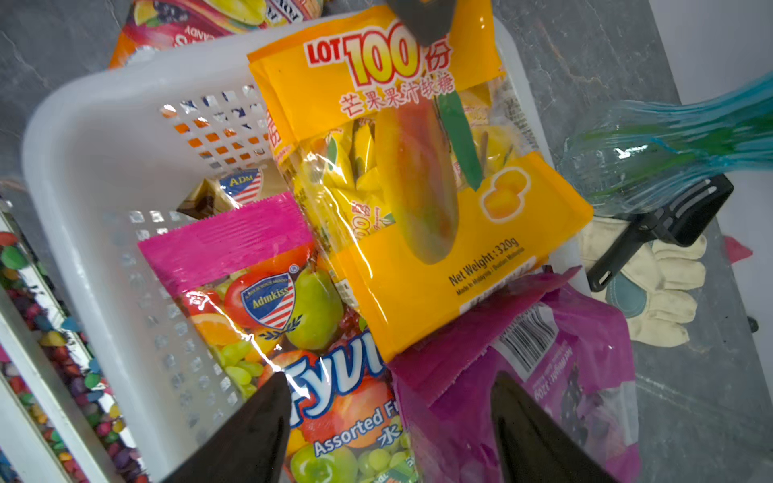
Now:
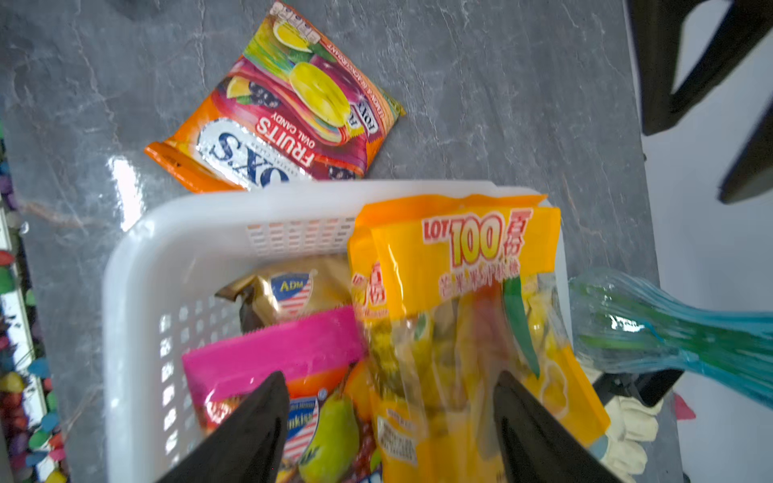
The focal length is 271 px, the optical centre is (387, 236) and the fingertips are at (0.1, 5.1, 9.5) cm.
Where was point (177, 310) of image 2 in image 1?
[127, 213]
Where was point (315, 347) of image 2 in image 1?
[273, 229]
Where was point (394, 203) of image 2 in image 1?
[278, 43]
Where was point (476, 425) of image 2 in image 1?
[410, 237]
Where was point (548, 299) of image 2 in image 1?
[504, 112]
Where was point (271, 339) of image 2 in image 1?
[226, 226]
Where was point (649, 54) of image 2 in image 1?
out of view
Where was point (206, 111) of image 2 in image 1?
[123, 46]
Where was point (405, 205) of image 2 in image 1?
[290, 40]
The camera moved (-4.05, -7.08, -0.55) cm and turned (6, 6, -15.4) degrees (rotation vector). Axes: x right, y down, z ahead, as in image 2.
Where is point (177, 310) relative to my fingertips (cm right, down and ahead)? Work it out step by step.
In image 1: (127, 213)
Lens distortion: small
With the camera's turn undone = (127, 213) rotated by (-6, -6, 15.4) degrees = (86, 161)
Parallax in y = 161 - 310 = -149 px
Pixels from centre = 161 - 236 = -75 px
Depth = (focal length × move down - pixels from centre × move ahead) / parallax = (271 × (-7.08) - (-75) × (-0.55)) / (-149) = (-1918.68 - 41.25) / (-149) = -1959.93 / (-149) = 13.2 cm
Right of the camera ≈ -10.2 cm
Down from the camera ≈ 3.4 cm
From the fingertips = (right, down, depth) - fingertips = (-10.2, 3.4, 13.2) - (0.1, 5.1, 9.5) = (-10.3, -1.7, 3.7) cm
If I closed now, would that point be between the fingertips? no
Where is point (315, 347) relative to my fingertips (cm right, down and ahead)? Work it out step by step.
In image 1: (273, 229)
Lens distortion: small
With the camera's turn undone = (273, 229) rotated by (-6, -6, 15.4) degrees = (241, 222)
Parallax in y = 222 - 347 = -125 px
Pixels from centre = 222 - 236 = -14 px
Depth = (focal length × move down - pixels from centre × move ahead) / parallax = (271 × (-7.08) - (-14) × (-0.55)) / (-125) = (-1918.68 - 7.7) / (-125) = -1926.38 / (-125) = 15.4 cm
Right of the camera ≈ -4.1 cm
Down from the camera ≈ 5.9 cm
From the fingertips = (right, down, depth) - fingertips = (-4.1, 5.9, 15.4) - (0.1, 5.1, 9.5) = (-4.2, 0.8, 5.9) cm
If I closed now, would that point be between the fingertips? no
